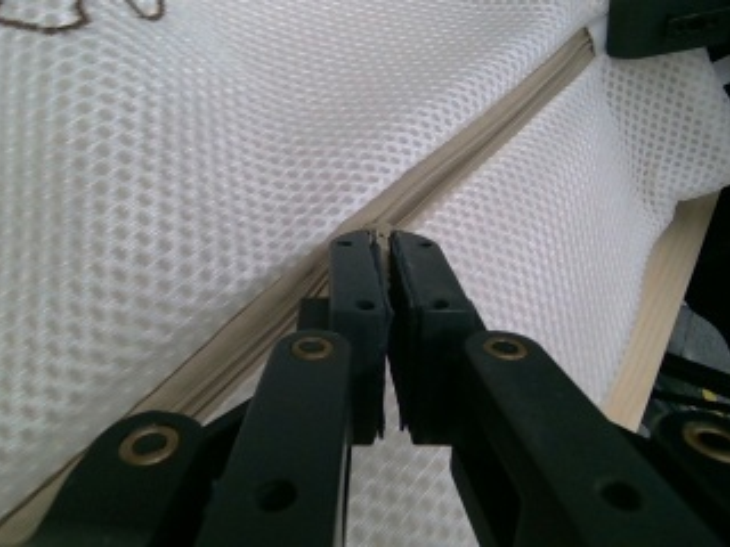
pixel (53, 393) depth estimate: 8.3 cm.
pixel (589, 30) vs pixel (671, 245) farther: Pixel (671, 245).
Distance (pixel (589, 30), pixel (131, 267)): 18.8 cm.
distance camera to pixel (639, 85): 19.5 cm.
further back: pixel (411, 151) or pixel (5, 110): Pixel (411, 151).
pixel (131, 267) camera depth: 9.2 cm.
distance pixel (411, 151) to pixel (671, 245): 15.8 cm.
